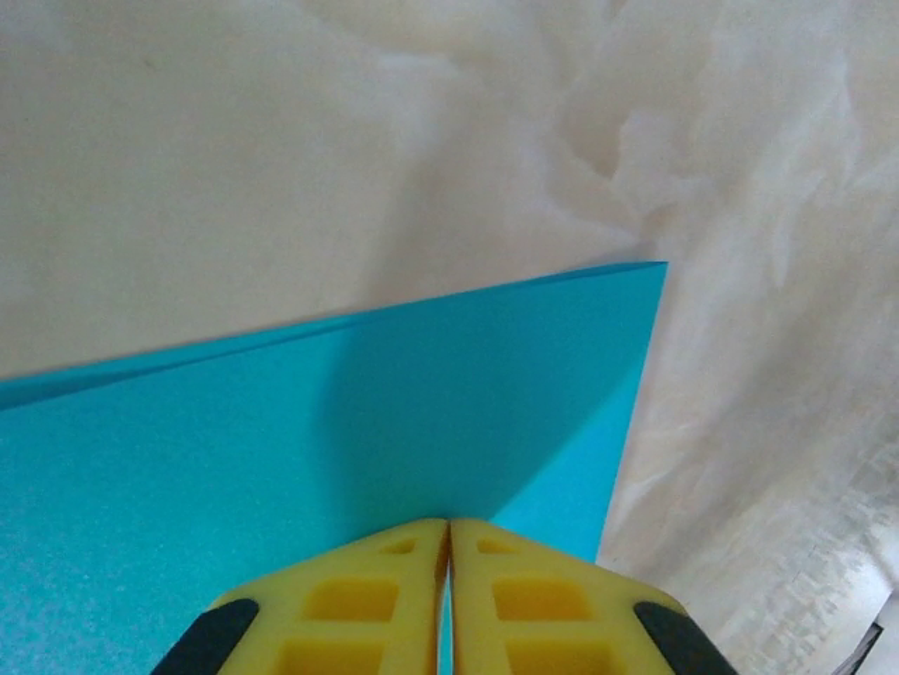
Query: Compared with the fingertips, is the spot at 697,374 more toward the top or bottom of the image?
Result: top
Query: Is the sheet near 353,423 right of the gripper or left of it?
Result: left
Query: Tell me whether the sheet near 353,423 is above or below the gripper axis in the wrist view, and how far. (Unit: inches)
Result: up 1.2
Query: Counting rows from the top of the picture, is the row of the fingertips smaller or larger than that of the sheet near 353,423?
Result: larger
